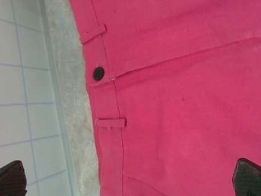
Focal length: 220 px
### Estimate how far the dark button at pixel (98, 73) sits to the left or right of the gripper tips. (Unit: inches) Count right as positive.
-1.8

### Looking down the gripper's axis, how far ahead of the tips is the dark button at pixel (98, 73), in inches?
9.7

